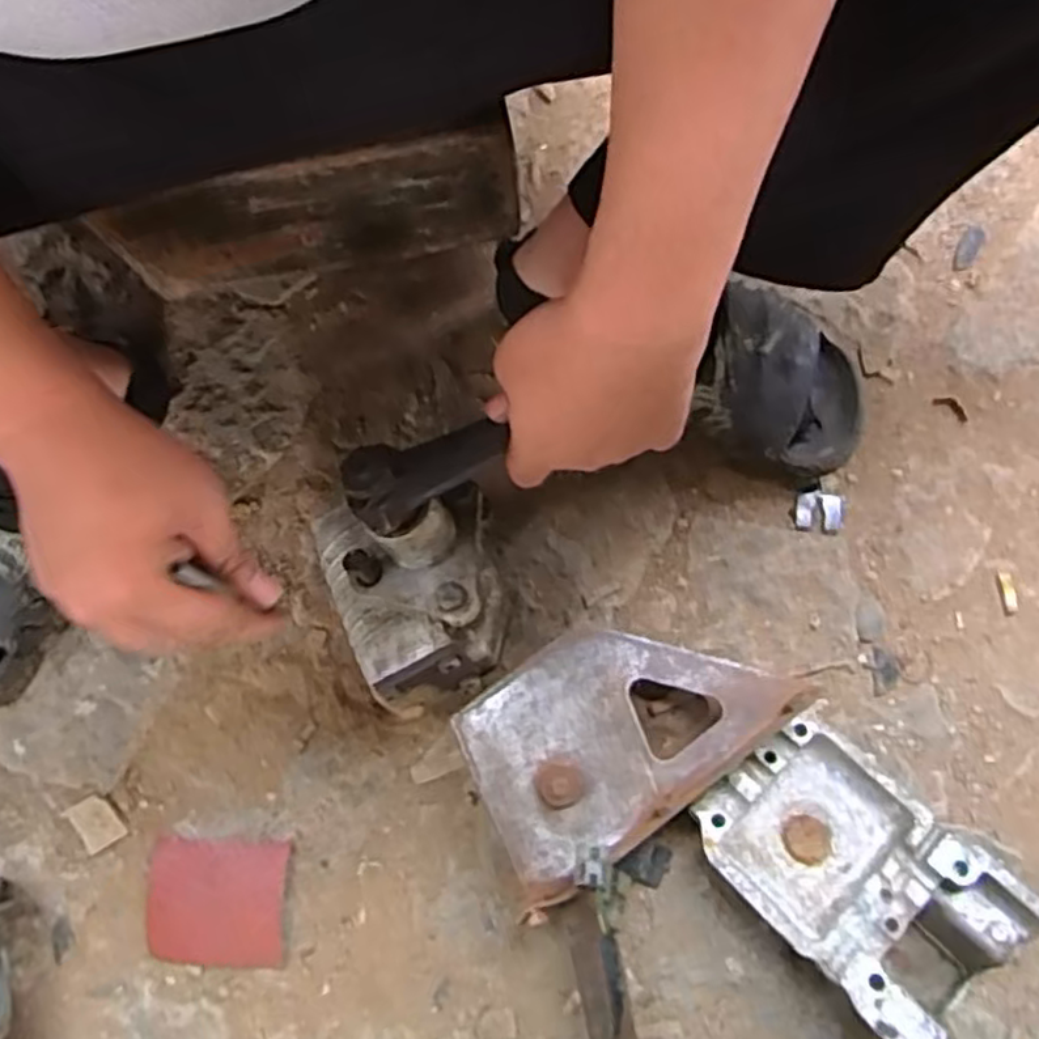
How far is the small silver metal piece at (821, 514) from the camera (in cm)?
66.2
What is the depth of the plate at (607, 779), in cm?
56.2
